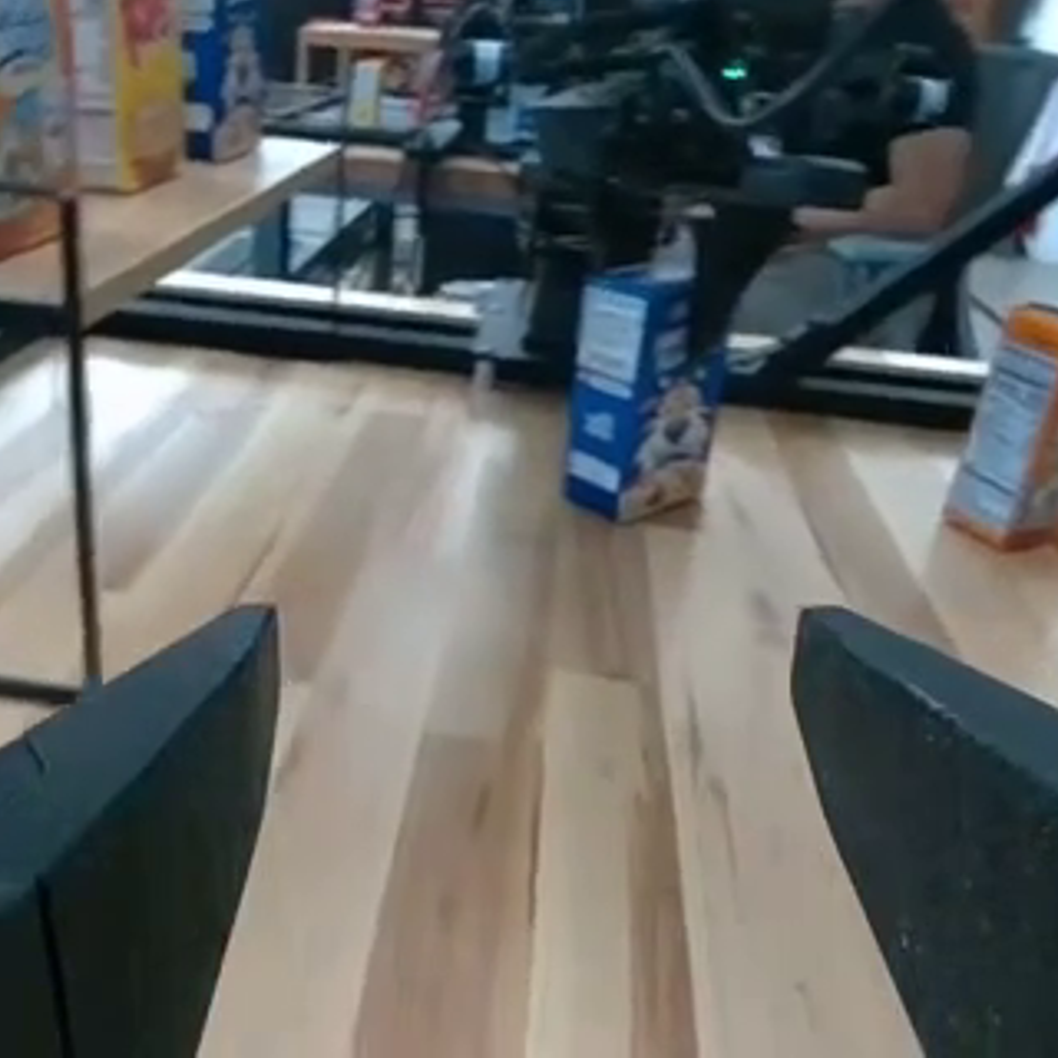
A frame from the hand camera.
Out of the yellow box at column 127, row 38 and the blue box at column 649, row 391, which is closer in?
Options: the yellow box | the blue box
the yellow box
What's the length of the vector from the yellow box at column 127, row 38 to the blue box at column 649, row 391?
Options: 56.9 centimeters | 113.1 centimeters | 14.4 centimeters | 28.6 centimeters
28.6 centimeters
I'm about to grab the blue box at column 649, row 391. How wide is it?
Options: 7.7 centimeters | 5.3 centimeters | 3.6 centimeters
7.7 centimeters
